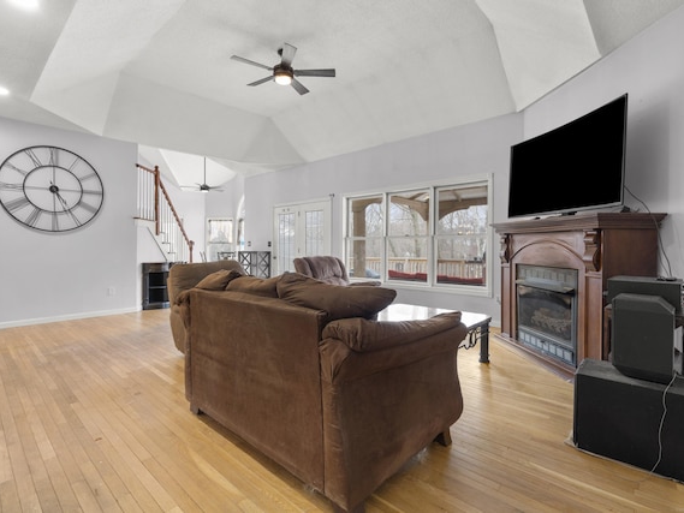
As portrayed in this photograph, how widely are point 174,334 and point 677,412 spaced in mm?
3613

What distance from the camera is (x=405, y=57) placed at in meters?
4.34

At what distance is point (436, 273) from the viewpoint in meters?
5.31

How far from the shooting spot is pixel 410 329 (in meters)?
1.51

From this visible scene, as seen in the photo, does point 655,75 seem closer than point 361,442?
No

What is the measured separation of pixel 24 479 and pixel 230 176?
10.3m

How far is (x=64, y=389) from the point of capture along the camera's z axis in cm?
261

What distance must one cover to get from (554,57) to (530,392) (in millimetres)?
3095

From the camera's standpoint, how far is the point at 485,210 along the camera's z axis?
4808mm

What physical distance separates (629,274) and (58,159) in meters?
6.77

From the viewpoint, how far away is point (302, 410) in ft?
4.77

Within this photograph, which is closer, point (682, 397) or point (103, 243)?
point (682, 397)

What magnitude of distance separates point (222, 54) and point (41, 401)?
13.0 feet

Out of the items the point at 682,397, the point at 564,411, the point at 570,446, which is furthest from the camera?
the point at 564,411

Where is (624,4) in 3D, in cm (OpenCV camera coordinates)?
(210, -188, 264)

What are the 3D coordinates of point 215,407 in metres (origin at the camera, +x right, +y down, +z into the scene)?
(-0.74, 0.88, 2.00)

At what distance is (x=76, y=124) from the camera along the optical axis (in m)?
4.57

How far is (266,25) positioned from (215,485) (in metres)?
4.08

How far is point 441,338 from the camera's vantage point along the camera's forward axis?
168 cm

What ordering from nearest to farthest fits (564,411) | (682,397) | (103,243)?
(682,397), (564,411), (103,243)

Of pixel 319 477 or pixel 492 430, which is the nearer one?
pixel 319 477

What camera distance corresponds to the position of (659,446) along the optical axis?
1.71 m

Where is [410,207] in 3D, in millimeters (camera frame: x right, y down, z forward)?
(1104, -795, 5641)
